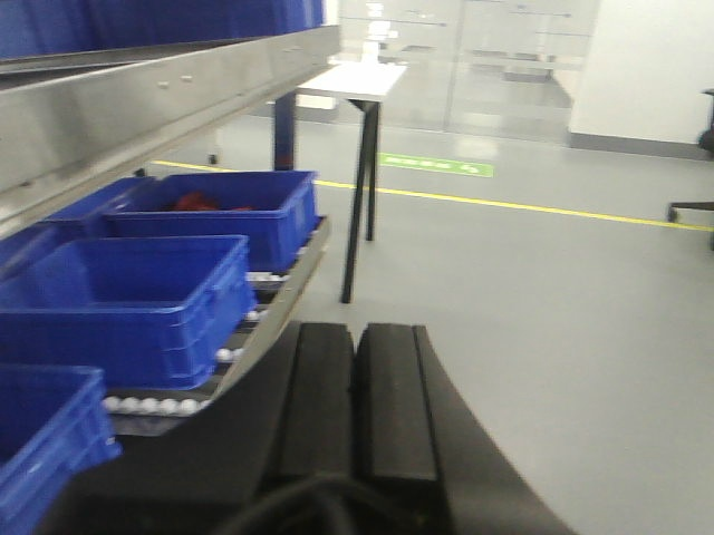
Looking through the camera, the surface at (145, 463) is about 6.8cm away.
